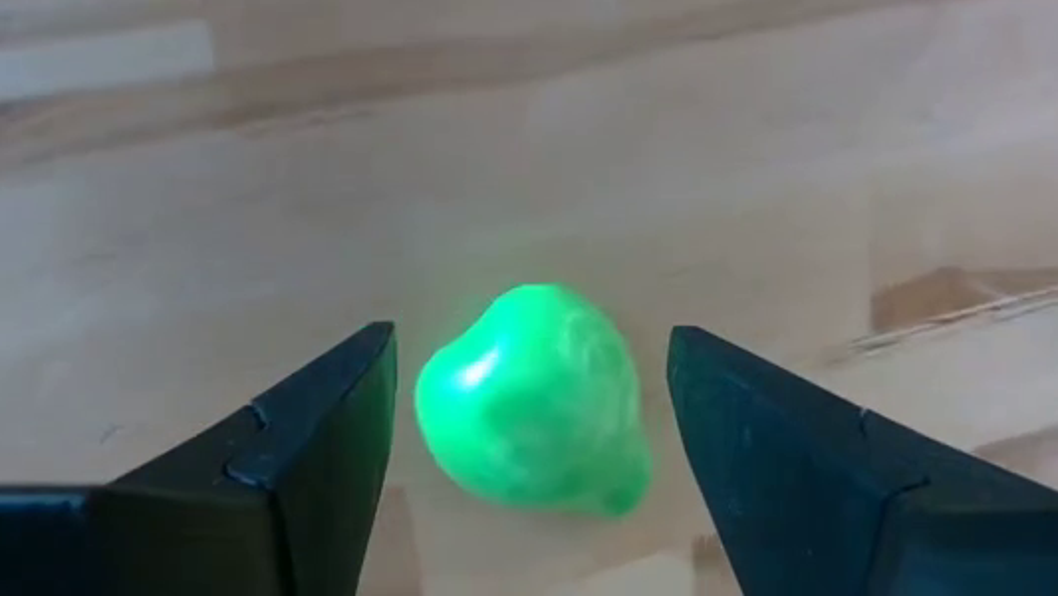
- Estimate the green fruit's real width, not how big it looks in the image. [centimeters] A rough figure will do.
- approx. 5 cm
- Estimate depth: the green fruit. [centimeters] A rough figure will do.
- approx. 12 cm
